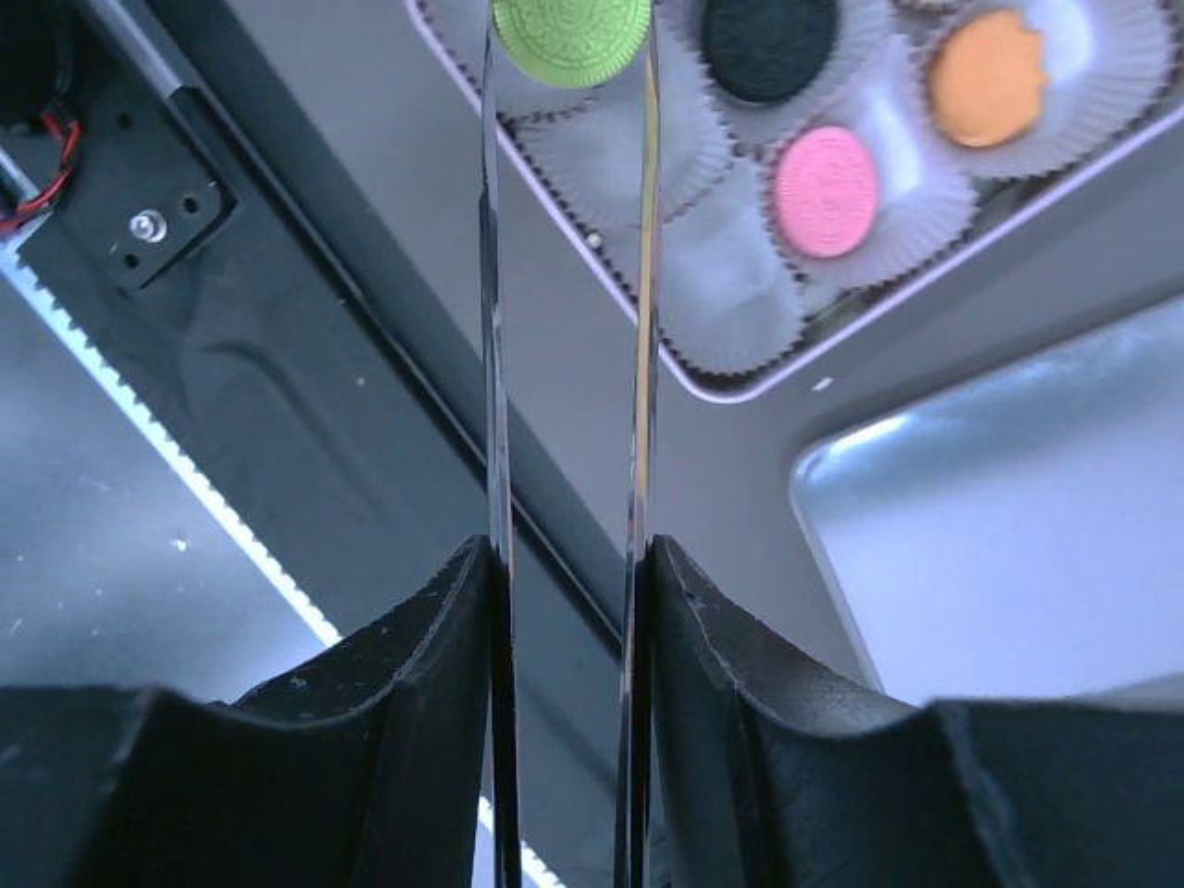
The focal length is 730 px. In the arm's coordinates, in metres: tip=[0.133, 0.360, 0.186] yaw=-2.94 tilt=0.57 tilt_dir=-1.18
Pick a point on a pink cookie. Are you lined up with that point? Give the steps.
Pink cookie: pixel (824, 185)
Going straight down, the gripper lands at: (625, 373)
Gap right in the picture ≈ 0.069 m
Gap up in the picture ≈ 0.076 m
Picture right, in the arm's axes = (cos(yaw), sin(yaw)) = (cos(-2.94), sin(-2.94)) = (-0.980, -0.200)
Picture up, in the arm's axes = (-sin(yaw), cos(yaw)) = (0.200, -0.980)
Move = gap right × picture right + gap up × picture up = 0.069 × (-0.980, -0.200) + 0.076 × (0.200, -0.980) = (-0.052, -0.088) m
Goal = tip + move = (0.133, 0.360) + (-0.052, -0.088) = (0.081, 0.272) m
Distance to move = √((-0.052)² + (-0.088)²) = 0.102 m
Lined up (within 0.02 m)? 0.102 ≥ 0.02, so no
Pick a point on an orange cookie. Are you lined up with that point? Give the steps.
Orange cookie: pixel (988, 82)
Going straight down, the gripper lands at: (625, 373)
Gap right in the picture ≈ 0.120 m
Gap up in the picture ≈ 0.110 m
Picture right, in the arm's axes = (cos(yaw), sin(yaw)) = (cos(-2.94), sin(-2.94)) = (-0.980, -0.200)
Picture up, in the arm's axes = (-sin(yaw), cos(yaw)) = (0.200, -0.980)
Move = gap right × picture right + gap up × picture up = 0.120 × (-0.980, -0.200) + 0.110 × (0.200, -0.980) = (-0.096, -0.132) m
Goal = tip + move = (0.133, 0.360) + (-0.096, -0.132) = (0.037, 0.228) m
Distance to move = √((-0.096)² + (-0.132)²) = 0.163 m
Lined up (within 0.02 m)? 0.163 ≥ 0.02, so no
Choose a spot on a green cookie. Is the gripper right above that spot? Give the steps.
Green cookie: pixel (574, 45)
Going straight down, the gripper lands at: (625, 373)
Gap right in the picture ≈ -0.011 m
Gap up in the picture ≈ 0.108 m
Picture right, in the arm's axes = (cos(yaw), sin(yaw)) = (cos(-2.94), sin(-2.94)) = (-0.980, -0.200)
Picture up, in the arm's axes = (-sin(yaw), cos(yaw)) = (0.200, -0.980)
Move = gap right × picture right + gap up × picture up = -0.011 × (-0.980, -0.200) + 0.108 × (0.200, -0.980) = (0.032, -0.104) m
Goal = tip + move = (0.133, 0.360) + (0.032, -0.104) = (0.165, 0.256) m
Distance to move = √(0.032² + (-0.104)²) = 0.109 m
Lined up (within 0.02 m)? 0.109 ≥ 0.02, so no
